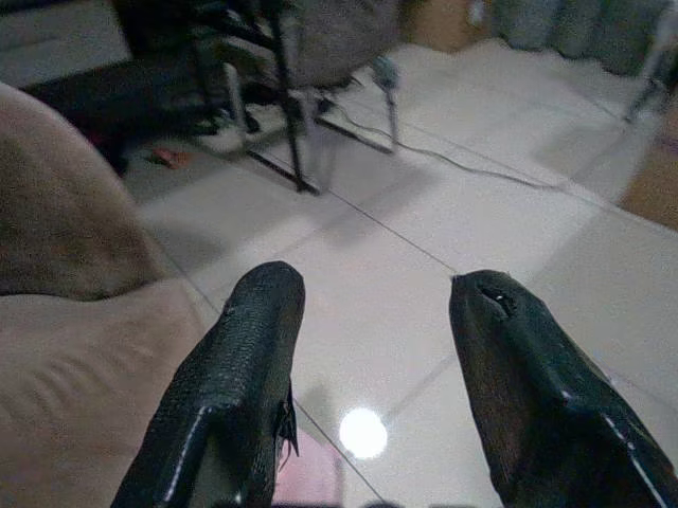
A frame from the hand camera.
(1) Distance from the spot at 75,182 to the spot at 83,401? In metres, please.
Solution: 0.279 metres
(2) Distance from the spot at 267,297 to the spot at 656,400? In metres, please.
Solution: 1.067 metres
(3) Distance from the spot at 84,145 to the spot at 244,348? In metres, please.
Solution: 0.652 metres
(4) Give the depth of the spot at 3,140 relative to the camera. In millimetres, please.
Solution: 544 millimetres
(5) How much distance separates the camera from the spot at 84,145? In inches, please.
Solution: 23.4 inches
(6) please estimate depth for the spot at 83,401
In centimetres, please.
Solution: 52.1 centimetres
